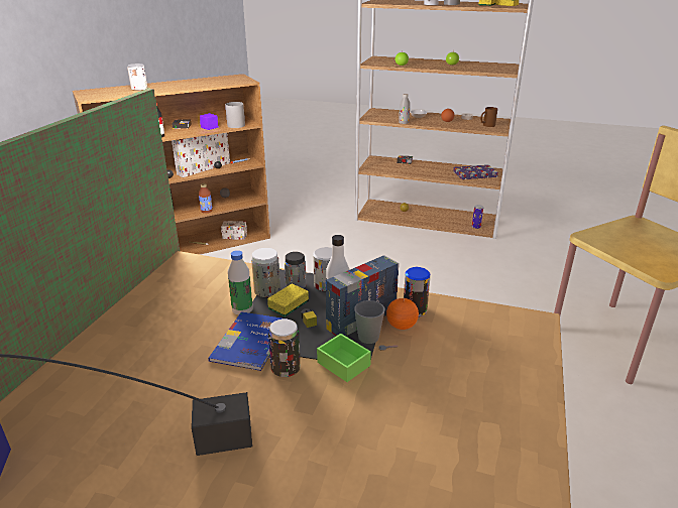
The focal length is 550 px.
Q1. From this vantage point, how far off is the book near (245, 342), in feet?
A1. approx. 4.5 feet

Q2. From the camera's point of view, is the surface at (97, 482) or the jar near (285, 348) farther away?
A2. the jar near (285, 348)

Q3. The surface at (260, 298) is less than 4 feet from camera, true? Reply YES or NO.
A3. NO

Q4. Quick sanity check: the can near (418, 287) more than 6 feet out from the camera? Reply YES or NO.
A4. NO

